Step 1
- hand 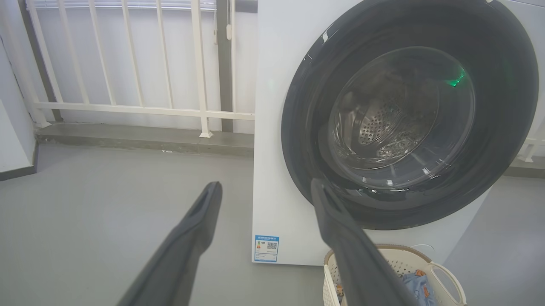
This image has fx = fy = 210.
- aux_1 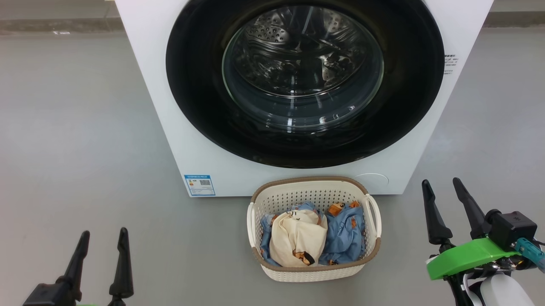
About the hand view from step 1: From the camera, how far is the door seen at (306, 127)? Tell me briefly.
Roughly 416 millimeters.

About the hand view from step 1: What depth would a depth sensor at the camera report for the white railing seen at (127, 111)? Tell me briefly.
Approximately 1257 millimeters.

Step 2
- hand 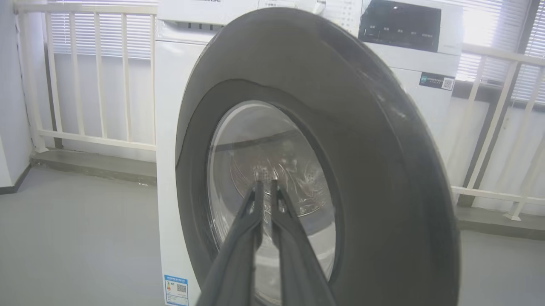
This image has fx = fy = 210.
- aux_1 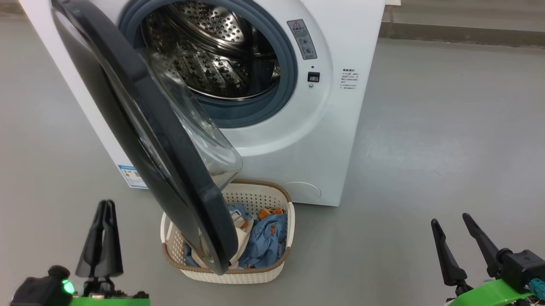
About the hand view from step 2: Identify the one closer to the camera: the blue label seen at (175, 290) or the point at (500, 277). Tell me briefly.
It's the blue label seen at (175, 290).

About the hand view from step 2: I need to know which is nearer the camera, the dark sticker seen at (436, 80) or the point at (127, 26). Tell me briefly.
Should be the dark sticker seen at (436, 80).

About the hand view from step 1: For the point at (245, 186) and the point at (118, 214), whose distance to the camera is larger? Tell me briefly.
The point at (245, 186), by depth.

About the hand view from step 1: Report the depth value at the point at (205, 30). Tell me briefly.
I'd say 1099 millimeters.

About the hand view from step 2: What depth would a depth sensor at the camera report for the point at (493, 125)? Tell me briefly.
It's roughly 1238 millimeters from the lens.

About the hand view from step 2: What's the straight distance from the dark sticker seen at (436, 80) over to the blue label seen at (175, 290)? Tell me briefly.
Just about 795 millimeters.

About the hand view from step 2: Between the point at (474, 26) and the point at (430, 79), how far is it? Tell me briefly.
Looks like 1213 millimeters.

